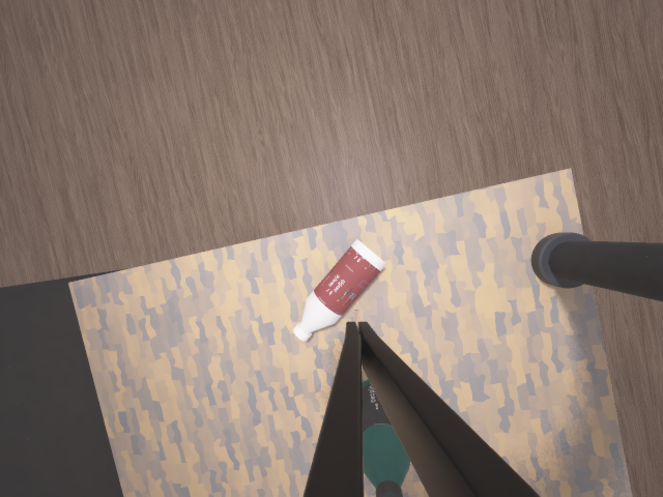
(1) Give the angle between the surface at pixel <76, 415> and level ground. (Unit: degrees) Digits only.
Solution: 90
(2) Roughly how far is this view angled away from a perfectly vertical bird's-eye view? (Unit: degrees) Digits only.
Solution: 6
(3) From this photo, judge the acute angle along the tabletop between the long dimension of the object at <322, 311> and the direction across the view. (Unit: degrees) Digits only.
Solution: 50
